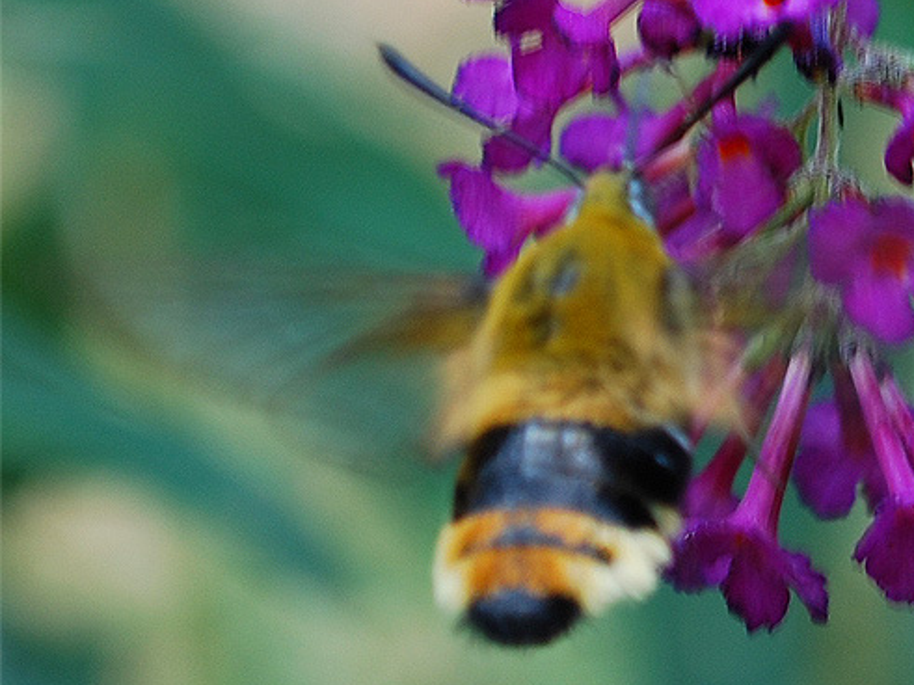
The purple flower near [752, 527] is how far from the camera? Approx. 4.7 in
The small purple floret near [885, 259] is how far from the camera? Approx. 4.4 in
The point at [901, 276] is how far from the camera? Approx. 4.5 in
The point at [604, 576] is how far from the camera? Approx. 4.6 in
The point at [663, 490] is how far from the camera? Approx. 4.7 in
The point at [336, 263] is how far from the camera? Approx. 4.8 in
